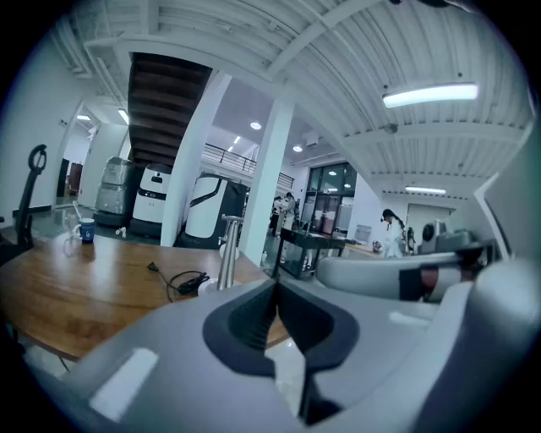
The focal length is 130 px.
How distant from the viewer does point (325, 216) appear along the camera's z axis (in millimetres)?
6049

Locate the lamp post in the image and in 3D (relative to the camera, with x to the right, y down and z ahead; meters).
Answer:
(226, 254), at (-0.110, 0.091, 0.290)

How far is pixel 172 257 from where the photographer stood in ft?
1.391

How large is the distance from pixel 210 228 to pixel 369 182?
4.045 metres

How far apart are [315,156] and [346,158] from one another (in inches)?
146.10

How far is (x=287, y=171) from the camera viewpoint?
251.29 inches

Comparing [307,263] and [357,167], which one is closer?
[307,263]

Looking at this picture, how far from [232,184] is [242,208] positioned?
0.311m

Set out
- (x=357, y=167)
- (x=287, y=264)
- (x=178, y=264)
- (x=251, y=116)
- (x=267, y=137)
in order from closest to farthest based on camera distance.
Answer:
(x=178, y=264) < (x=267, y=137) < (x=287, y=264) < (x=357, y=167) < (x=251, y=116)

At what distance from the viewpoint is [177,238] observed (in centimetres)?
147.5

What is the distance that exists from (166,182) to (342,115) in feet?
8.848

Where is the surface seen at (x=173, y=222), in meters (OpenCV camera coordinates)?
(-1.025, 0.066, 1.127)

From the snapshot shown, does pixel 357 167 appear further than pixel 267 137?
Yes

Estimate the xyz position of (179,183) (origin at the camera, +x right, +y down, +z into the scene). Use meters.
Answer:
(-0.885, -0.311, 1.037)

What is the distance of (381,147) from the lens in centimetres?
181.1

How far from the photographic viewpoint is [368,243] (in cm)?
418.6

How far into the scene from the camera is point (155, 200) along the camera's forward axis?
50.65 inches

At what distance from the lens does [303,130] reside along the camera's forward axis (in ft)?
14.316
